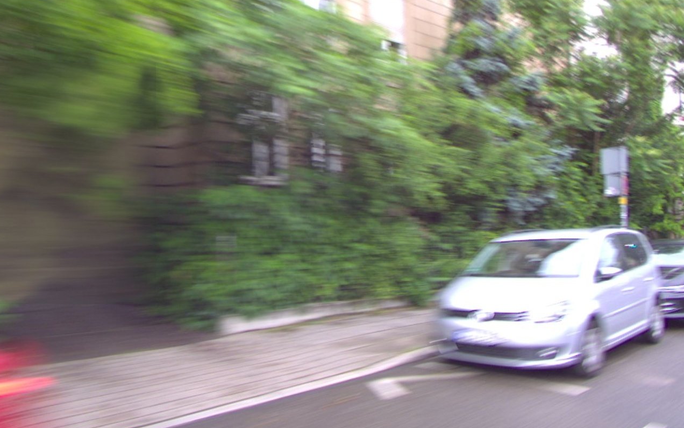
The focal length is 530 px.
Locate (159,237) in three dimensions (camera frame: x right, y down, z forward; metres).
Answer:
(-3.16, 0.39, 8.93)

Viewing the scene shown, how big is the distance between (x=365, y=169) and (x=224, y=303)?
3548 millimetres

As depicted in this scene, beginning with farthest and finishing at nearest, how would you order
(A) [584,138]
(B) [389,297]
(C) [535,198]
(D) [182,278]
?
(A) [584,138], (C) [535,198], (B) [389,297], (D) [182,278]

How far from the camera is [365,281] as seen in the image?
10.3 metres

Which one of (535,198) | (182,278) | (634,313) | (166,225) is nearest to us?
(634,313)

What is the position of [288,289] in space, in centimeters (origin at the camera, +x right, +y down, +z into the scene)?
(-86, 115, 839)

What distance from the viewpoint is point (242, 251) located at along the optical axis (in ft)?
26.0

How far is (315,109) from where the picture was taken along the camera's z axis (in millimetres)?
8838

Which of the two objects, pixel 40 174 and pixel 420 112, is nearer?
pixel 420 112

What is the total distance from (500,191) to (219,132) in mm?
6073

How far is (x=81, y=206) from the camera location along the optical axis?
523 inches

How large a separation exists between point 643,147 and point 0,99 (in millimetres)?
15051

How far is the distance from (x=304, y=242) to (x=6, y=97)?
4797 millimetres

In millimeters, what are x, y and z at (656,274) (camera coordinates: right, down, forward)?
(4410, 834, 8205)

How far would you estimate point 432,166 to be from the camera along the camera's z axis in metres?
11.8

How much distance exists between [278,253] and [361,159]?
223 centimetres

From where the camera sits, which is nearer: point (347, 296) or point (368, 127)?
point (368, 127)

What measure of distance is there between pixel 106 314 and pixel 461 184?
767 centimetres

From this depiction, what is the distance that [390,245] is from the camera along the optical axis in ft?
34.5

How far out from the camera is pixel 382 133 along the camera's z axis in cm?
795

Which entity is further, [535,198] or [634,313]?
[535,198]

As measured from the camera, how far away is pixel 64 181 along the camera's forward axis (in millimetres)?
14203

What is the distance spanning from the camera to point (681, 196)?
26300 millimetres
